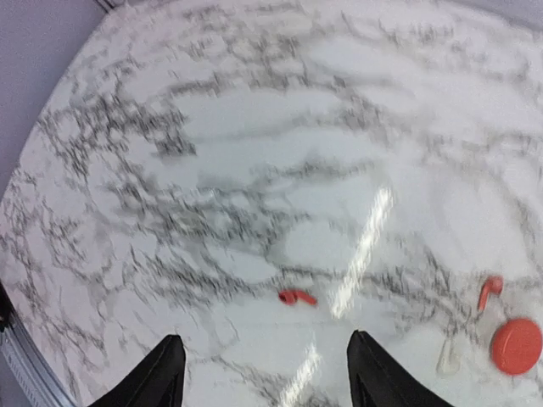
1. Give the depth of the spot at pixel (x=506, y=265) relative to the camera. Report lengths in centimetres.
18.5 cm
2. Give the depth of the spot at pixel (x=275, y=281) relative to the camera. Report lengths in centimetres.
25.1 cm
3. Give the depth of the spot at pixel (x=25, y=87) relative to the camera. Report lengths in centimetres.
52.9 cm
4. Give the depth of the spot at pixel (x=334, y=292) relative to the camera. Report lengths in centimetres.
23.1 cm
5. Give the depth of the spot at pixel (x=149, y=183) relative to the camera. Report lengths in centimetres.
33.6 cm
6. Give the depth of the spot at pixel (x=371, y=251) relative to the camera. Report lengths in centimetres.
23.1 cm
